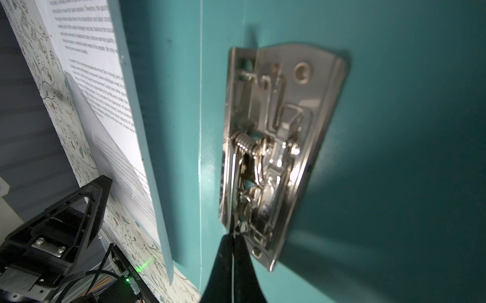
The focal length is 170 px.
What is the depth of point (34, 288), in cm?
16.7
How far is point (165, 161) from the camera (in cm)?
11.8
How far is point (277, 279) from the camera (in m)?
0.094
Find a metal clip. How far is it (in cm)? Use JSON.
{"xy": [286, 80], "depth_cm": 5.6}
